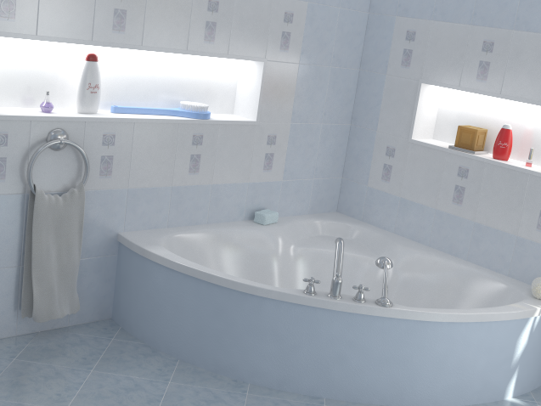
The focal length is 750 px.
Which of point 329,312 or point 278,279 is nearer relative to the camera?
point 329,312

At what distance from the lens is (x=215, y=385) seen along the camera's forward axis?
3.24m

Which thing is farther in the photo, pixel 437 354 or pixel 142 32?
pixel 142 32

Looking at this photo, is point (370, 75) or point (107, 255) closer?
point (107, 255)

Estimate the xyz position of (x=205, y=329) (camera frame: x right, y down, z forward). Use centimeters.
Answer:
(-29, 56, 334)

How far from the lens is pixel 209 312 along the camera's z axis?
3314 millimetres

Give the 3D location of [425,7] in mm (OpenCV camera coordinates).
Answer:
(850, -1077, 4109)

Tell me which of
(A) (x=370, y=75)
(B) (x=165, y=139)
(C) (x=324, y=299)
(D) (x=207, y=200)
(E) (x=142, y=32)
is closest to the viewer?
(C) (x=324, y=299)

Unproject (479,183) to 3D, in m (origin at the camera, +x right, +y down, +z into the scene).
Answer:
(1.10, -0.10, 3.92)

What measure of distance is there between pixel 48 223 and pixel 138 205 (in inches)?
19.4

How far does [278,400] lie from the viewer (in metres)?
3.18

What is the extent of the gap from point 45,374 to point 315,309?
1146 millimetres

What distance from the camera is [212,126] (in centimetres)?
387

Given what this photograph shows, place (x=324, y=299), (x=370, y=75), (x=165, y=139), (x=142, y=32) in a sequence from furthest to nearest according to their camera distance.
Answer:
(x=370, y=75) → (x=165, y=139) → (x=142, y=32) → (x=324, y=299)

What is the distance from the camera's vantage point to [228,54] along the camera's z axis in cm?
381

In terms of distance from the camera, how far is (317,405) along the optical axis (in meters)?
3.18

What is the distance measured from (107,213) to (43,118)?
572mm

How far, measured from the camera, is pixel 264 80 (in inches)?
158

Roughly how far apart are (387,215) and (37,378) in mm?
2178

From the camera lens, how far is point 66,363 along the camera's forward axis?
10.7 feet

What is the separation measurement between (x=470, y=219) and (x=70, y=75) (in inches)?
84.5

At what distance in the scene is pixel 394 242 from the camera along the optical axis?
4.19m

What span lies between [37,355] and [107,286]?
525 millimetres
